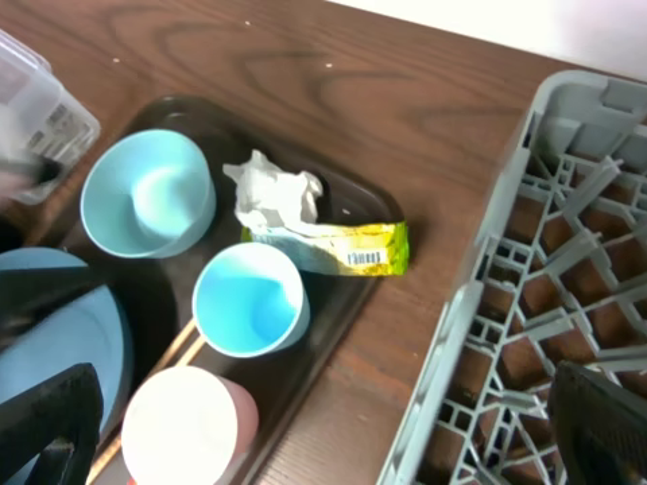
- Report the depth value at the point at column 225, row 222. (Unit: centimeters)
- 41.0 cm
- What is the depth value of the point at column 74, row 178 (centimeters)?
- 45.8 cm
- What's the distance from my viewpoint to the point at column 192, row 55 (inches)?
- 19.1 in
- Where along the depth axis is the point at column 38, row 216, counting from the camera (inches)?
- 17.8 in
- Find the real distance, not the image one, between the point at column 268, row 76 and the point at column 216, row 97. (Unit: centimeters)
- 6.0 cm
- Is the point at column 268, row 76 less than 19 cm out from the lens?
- no
